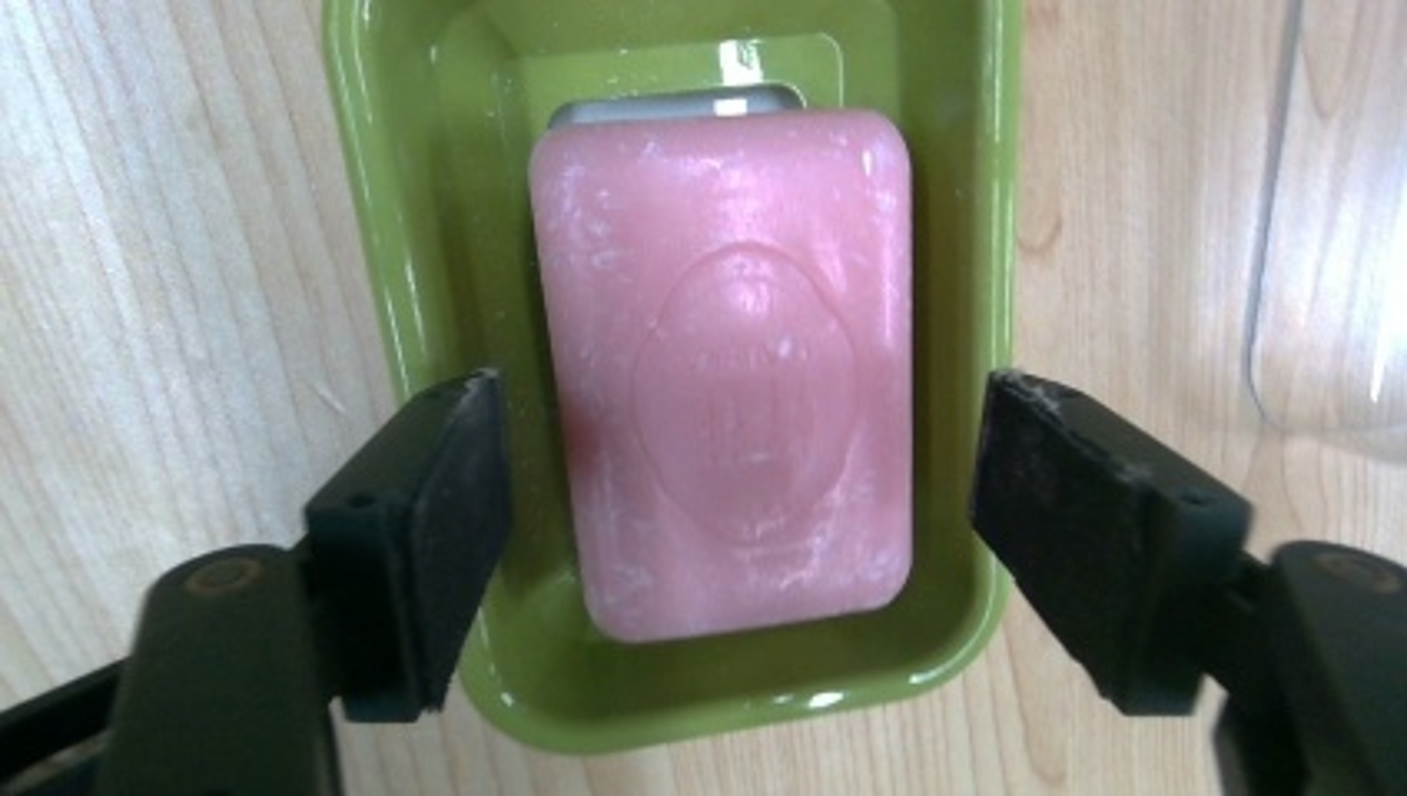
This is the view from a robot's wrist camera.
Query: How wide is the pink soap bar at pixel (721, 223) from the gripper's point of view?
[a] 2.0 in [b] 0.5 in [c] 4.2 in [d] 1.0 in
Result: [a]
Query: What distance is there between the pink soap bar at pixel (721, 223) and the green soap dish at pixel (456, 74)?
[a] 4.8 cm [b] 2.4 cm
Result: [a]
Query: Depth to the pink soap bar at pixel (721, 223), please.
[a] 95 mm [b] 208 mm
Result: [a]
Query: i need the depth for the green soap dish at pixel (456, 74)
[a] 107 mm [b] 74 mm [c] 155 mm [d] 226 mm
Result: [a]
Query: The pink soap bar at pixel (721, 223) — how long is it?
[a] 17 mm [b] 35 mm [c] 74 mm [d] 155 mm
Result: [c]
